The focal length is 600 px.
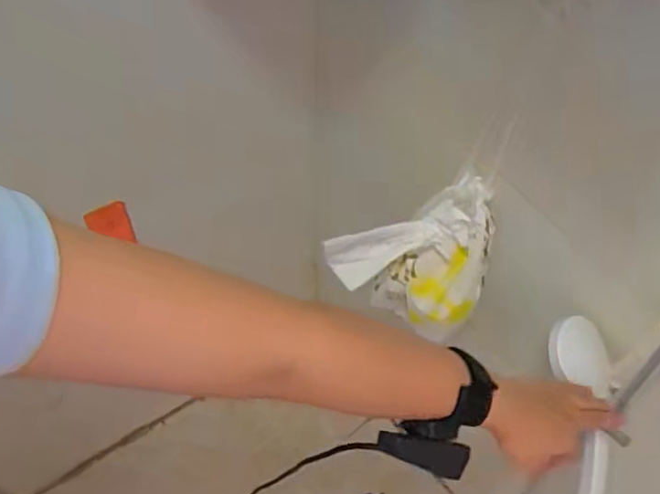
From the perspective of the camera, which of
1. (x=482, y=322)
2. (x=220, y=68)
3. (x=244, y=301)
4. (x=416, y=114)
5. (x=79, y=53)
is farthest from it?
(x=79, y=53)

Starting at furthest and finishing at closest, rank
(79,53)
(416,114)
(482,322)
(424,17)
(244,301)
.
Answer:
(79,53)
(416,114)
(482,322)
(424,17)
(244,301)

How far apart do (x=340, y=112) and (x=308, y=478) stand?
82.1 cm

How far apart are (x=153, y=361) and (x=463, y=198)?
1.510 feet

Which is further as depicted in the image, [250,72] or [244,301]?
[250,72]

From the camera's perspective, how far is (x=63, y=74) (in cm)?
129.7

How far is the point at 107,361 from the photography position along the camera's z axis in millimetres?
310

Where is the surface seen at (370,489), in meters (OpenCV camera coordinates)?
(0.091, 0.542, 1.337)

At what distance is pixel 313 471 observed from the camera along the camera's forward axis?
4.466 ft

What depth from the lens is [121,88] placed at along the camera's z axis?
4.036ft

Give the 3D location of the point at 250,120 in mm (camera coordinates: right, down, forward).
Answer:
(-152, -243, 1162)

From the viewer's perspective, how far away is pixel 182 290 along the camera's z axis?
1.108 ft

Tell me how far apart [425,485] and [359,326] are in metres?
1.057

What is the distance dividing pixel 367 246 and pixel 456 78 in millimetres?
331

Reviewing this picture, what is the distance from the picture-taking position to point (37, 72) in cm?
128.3

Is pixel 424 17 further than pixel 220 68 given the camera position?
No

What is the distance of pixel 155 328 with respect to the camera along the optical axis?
31.8 cm

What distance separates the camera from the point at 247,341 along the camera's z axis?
0.353 m

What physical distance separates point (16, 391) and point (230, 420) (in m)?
0.483

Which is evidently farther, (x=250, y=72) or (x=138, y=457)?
(x=138, y=457)

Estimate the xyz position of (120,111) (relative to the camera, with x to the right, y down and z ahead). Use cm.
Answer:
(-43.7, -28.2, 126.6)

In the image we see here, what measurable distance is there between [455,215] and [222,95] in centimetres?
63.1

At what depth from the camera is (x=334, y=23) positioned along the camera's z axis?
84.0 cm
